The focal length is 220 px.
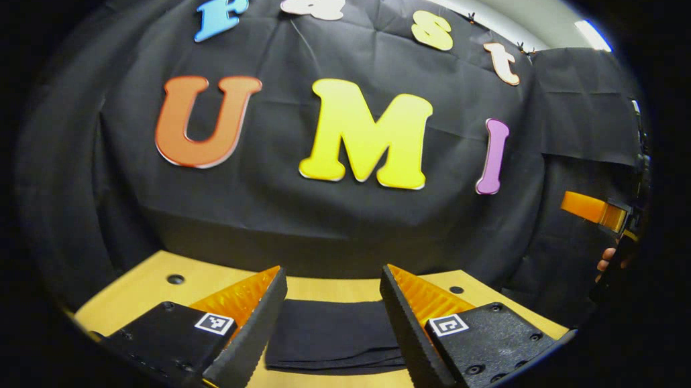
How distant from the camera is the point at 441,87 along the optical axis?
0.559 meters

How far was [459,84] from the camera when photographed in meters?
0.578

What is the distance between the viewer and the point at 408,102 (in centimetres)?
53.2

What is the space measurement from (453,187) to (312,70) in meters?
0.571

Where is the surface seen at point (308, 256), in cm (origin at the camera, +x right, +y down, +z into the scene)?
(-10.1, 19.5, 56.1)

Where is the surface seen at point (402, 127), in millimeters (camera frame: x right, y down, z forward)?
(154, -201, 537)

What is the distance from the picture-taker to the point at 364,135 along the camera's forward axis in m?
0.523

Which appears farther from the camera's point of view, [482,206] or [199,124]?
[482,206]

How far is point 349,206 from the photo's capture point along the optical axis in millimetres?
543

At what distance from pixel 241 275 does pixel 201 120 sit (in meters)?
0.512

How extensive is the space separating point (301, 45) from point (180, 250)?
80.1 cm

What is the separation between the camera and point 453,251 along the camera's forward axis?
2.208ft

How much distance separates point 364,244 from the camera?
0.584 meters

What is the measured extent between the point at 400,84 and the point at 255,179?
499mm

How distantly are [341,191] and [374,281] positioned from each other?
0.351 m

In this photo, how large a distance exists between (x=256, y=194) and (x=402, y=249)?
45.4 centimetres

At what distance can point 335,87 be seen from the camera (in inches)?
19.68

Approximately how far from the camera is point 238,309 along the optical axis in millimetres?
75

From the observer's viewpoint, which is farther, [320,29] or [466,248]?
[466,248]

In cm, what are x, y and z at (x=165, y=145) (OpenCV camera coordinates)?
(-51.7, -14.9, 44.0)

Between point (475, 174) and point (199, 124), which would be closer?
point (199, 124)
